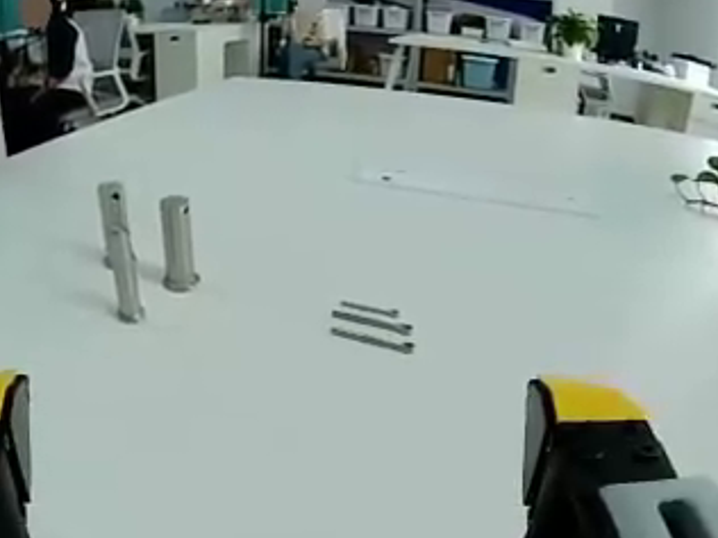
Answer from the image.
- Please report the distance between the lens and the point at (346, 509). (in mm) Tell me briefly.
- Depth: 194mm.
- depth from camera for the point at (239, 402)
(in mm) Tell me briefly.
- It's 240mm away.
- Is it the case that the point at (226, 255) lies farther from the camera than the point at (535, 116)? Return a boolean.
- false
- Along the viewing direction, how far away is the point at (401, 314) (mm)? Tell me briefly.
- It's roughly 323mm from the lens.
